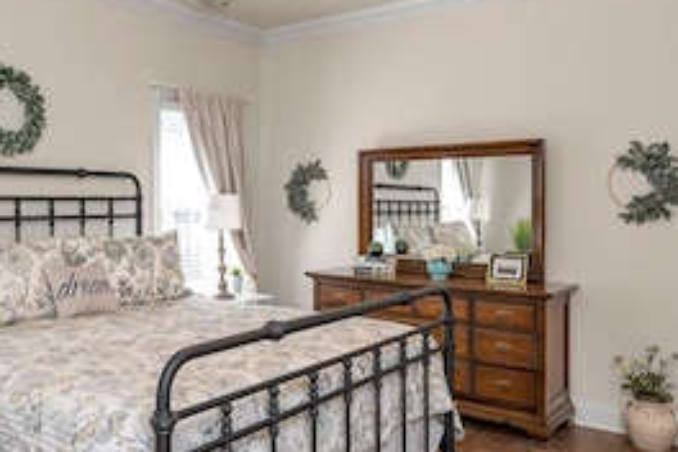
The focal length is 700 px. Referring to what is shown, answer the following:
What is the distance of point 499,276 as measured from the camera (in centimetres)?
467

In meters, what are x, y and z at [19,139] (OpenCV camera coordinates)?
(-1.86, -0.50, 3.78)

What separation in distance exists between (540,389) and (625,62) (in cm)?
198

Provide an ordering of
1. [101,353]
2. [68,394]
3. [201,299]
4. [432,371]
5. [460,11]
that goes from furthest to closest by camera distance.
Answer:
1. [460,11]
2. [201,299]
3. [432,371]
4. [101,353]
5. [68,394]

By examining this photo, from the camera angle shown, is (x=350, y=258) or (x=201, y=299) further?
(x=350, y=258)

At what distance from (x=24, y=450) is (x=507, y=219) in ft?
11.4

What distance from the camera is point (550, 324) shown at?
433 cm

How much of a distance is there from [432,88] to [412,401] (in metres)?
2.55

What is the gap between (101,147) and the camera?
4346 mm

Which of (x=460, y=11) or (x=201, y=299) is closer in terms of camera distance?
(x=201, y=299)

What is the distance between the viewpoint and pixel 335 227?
5.52m

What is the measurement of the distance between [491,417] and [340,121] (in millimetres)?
2389

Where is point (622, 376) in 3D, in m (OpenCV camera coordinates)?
(1.61, 0.89, 4.48)

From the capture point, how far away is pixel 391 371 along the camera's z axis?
9.72 ft

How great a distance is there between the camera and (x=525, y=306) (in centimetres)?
426

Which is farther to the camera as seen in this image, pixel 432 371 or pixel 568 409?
pixel 568 409

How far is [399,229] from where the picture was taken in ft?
16.8

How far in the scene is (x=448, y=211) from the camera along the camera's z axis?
4878 mm

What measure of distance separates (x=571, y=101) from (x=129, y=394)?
3.55m

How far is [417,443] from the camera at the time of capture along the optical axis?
3358 mm

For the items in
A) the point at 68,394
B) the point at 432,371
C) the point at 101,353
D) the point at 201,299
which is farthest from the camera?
the point at 201,299

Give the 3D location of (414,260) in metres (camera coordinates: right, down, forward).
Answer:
(0.47, 0.24, 4.95)

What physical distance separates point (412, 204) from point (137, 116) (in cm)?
201
